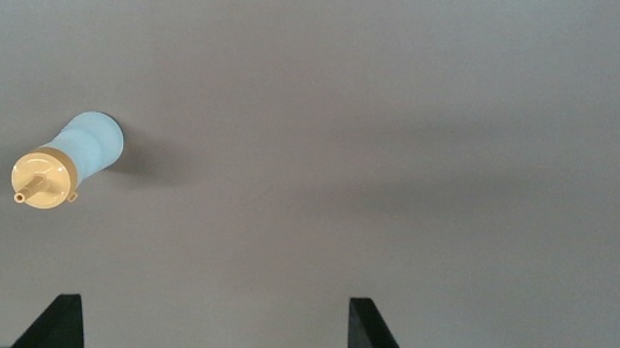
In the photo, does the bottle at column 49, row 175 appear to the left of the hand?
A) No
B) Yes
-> B
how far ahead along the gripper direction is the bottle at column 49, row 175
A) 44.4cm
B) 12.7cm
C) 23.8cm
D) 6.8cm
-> C
